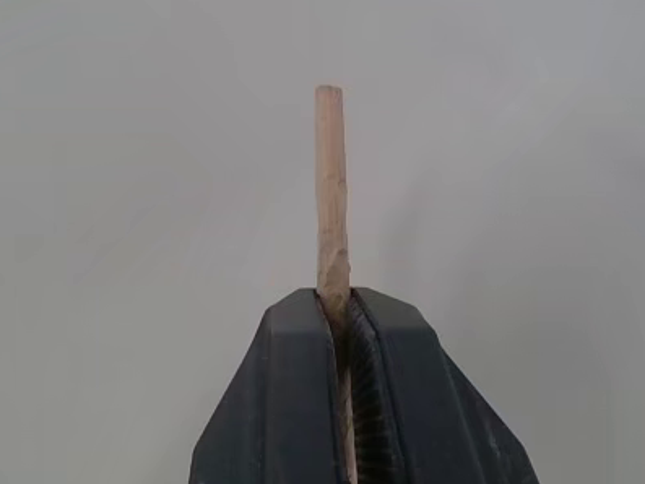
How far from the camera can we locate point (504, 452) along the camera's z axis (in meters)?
0.07

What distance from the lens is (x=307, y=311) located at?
8.4cm

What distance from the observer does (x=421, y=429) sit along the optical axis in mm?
65

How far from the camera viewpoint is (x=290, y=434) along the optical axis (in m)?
0.06

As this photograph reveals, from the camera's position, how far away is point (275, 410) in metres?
0.07

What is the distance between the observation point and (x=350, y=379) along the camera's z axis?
8.4 cm

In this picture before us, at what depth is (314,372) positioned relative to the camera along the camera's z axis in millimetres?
70

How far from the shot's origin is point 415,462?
6.2 centimetres

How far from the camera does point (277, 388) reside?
0.222 feet
